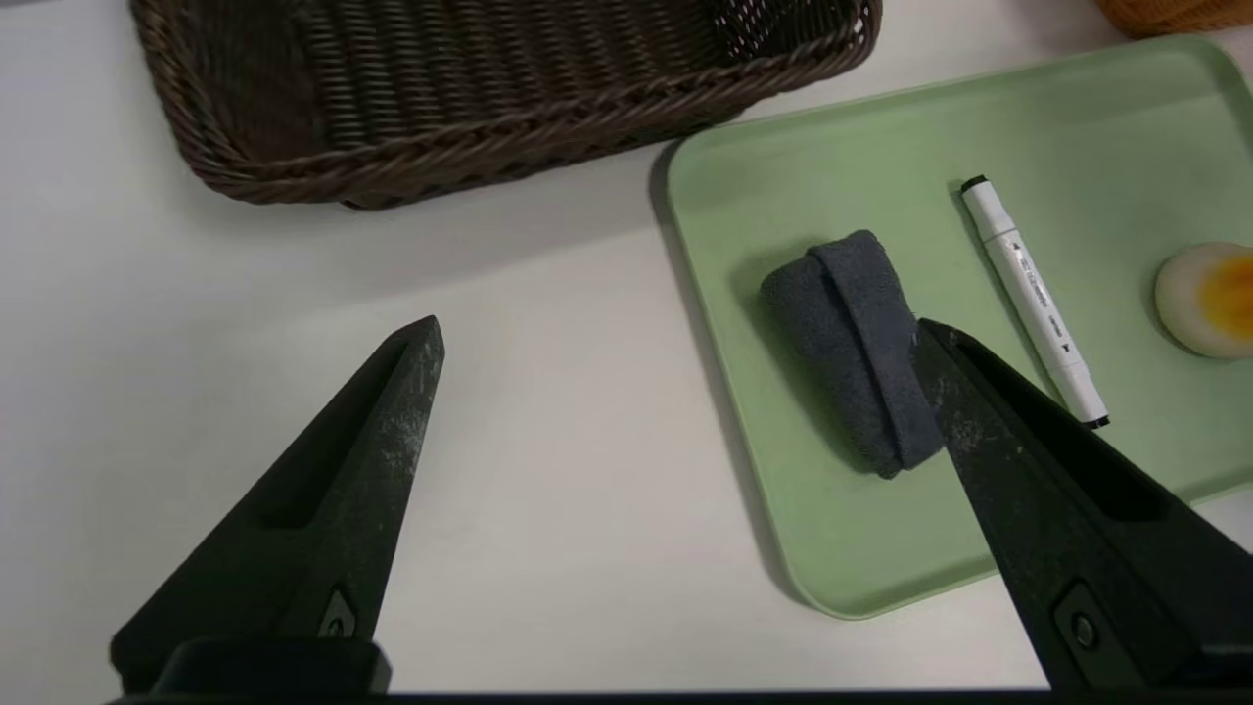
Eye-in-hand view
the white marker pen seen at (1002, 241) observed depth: 351 mm.
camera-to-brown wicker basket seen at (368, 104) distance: 344 mm.
